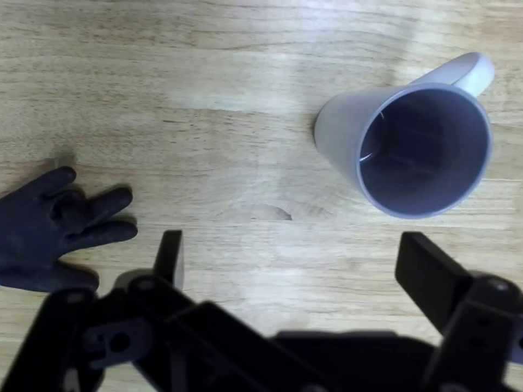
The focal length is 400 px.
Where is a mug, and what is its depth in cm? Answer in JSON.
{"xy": [403, 136], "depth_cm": 33.0}
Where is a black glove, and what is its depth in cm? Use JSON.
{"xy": [42, 224], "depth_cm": 36.4}
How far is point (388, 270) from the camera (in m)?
0.41
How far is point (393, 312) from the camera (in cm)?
42.3
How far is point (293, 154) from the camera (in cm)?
37.2
